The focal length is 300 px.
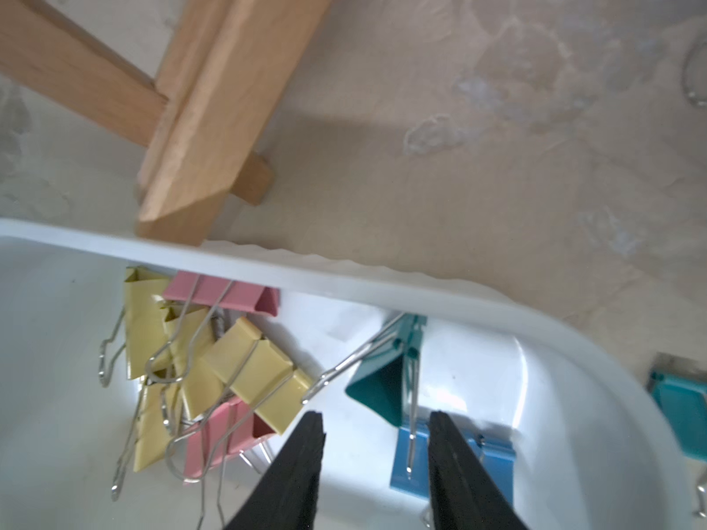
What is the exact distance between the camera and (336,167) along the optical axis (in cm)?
13.8

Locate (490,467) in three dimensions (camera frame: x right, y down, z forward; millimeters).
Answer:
(60, 82, 126)

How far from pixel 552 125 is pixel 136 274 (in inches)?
8.17

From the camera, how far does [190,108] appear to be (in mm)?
89

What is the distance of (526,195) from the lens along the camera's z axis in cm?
11.5

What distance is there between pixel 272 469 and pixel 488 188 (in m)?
0.12

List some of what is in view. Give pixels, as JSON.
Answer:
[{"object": "teal clip", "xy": [383, 390]}]

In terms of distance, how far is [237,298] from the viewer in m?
0.15

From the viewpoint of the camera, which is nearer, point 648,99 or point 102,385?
point 648,99

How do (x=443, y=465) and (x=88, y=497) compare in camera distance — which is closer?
(x=443, y=465)

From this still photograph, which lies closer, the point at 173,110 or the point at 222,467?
the point at 173,110

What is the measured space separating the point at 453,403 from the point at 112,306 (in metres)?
0.19

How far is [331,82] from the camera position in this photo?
0.432 feet

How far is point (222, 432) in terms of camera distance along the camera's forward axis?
164 millimetres

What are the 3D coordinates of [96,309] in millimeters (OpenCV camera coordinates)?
(-138, 22, 171)

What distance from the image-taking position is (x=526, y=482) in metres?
0.13

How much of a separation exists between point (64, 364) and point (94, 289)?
0.04 meters

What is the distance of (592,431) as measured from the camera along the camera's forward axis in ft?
0.28
